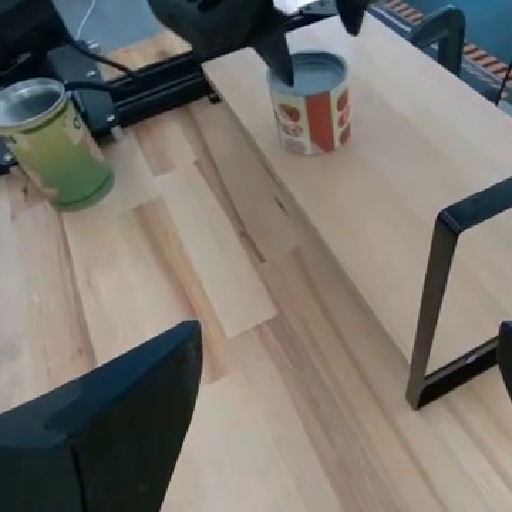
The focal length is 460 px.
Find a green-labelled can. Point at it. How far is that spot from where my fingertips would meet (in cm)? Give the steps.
Where the fingertips would meet: at (357, 338), depth ≈ 10.9 cm
Green-labelled can: at (50, 140), depth ≈ 38.3 cm
Forward = object depth − fingertip depth = 38.3 − 10.9 = 27.4 cm
Right of the fingertips ≈ -22.8 cm
Down from the fingertips ≈ -11.8 cm
Straight-line distance = √(forward² + right² + down²) = √(27.4² + (-22.8)² + (-11.8)²) = 37.5 cm
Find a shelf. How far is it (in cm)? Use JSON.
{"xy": [460, 169], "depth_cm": 35.8}
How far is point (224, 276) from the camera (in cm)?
37.5
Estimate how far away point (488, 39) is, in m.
2.087
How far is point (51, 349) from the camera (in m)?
0.351
